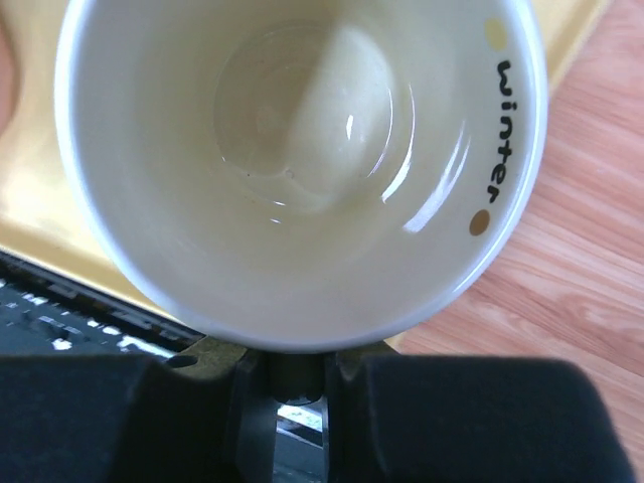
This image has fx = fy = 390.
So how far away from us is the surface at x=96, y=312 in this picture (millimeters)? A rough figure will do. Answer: It's roughly 191 millimetres from the lens.
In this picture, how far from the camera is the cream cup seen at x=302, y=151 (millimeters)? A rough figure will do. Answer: The cream cup seen at x=302, y=151 sits about 144 millimetres away.
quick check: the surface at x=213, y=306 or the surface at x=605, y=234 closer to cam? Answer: The surface at x=213, y=306 is closer.
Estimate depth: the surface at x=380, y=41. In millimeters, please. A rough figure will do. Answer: The depth is 123 millimetres.
